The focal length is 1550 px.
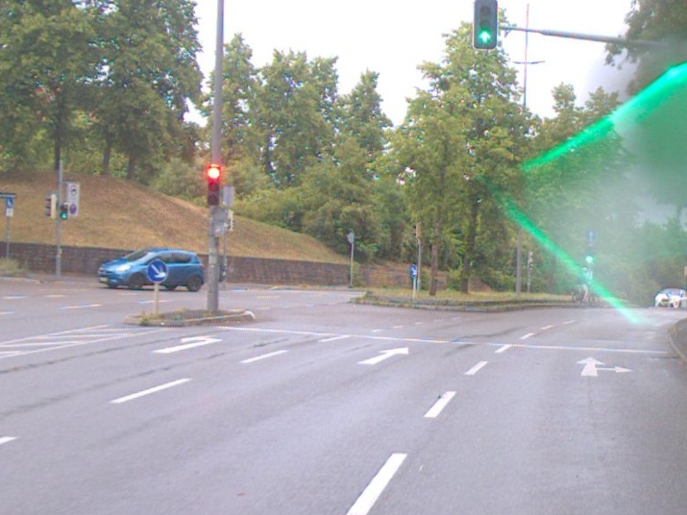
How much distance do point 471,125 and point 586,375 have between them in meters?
35.3

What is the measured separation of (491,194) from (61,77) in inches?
942

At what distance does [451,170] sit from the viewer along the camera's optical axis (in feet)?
183

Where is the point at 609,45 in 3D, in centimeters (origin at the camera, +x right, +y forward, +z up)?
(585, 3391, 448)

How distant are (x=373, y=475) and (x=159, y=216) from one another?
6646 centimetres

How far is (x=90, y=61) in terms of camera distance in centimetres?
7727

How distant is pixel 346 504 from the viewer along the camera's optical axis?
9731mm

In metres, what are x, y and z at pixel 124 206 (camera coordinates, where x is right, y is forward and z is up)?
(-10.11, 75.03, 2.29)

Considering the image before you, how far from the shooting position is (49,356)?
71.6ft

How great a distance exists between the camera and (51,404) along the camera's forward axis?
15.3 metres

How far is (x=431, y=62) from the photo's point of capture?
183 ft

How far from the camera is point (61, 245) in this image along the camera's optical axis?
60.7m

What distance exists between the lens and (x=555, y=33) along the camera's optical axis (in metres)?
33.0

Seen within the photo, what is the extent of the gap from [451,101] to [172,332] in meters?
28.6

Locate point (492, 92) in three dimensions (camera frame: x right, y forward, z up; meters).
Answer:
(5.85, 61.22, 6.22)

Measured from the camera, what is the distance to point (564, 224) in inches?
3110
